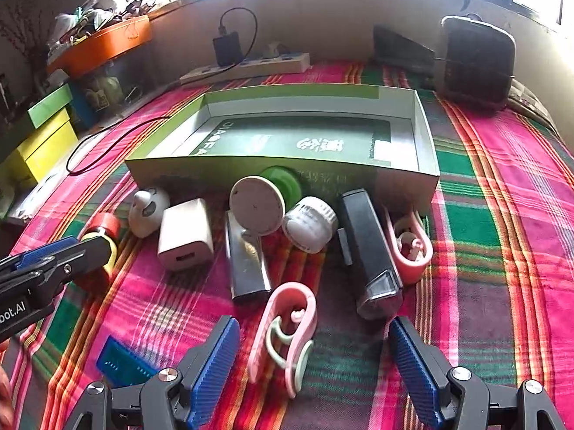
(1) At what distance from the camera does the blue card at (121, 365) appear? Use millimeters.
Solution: Approximately 104 mm.
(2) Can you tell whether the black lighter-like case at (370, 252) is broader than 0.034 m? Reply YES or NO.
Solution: NO
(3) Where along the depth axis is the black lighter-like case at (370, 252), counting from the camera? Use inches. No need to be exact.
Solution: Looks like 5 in.
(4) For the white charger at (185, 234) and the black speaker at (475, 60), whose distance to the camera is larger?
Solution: The black speaker is further.
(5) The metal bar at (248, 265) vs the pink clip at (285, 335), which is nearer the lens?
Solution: The pink clip is the nearer one.
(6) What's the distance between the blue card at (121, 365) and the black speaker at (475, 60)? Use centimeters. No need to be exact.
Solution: Around 46 cm.
